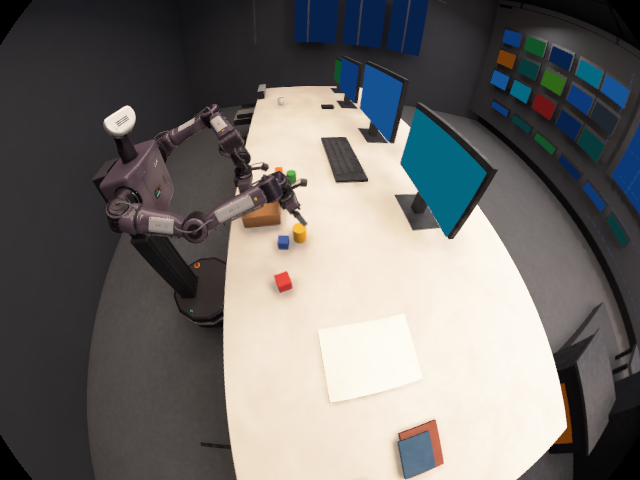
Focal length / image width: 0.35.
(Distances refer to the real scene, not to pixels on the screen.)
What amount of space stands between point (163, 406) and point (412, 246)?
6.729 feet

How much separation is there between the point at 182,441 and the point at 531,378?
221.6cm

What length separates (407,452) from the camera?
0.515 m

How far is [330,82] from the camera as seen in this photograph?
4304mm

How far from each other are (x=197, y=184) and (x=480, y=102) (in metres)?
6.805

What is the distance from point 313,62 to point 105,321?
5624mm

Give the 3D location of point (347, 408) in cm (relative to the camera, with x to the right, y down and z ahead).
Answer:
(10.1, 61.7, 66.3)

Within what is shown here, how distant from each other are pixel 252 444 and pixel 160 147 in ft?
4.089

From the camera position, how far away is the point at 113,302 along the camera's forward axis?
1.499 m

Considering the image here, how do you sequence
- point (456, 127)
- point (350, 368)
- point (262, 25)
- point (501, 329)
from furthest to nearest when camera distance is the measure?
1. point (456, 127)
2. point (262, 25)
3. point (501, 329)
4. point (350, 368)

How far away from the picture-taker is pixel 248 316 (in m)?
0.871

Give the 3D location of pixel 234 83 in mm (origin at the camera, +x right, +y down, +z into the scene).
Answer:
(-1903, -3482, 3931)

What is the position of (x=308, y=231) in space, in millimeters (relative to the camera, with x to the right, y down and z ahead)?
(-59, -44, 1163)

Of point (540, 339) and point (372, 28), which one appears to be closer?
point (540, 339)

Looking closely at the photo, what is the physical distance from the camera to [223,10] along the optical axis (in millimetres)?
2501

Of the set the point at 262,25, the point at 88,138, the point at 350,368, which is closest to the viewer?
the point at 350,368

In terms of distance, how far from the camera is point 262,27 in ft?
9.927

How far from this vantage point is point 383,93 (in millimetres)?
1464

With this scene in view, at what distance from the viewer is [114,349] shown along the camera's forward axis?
123.5 centimetres

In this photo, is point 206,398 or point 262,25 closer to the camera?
point 206,398

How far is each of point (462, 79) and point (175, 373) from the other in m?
7.932

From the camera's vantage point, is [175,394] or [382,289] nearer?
[382,289]

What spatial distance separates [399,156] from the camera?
169.7 cm
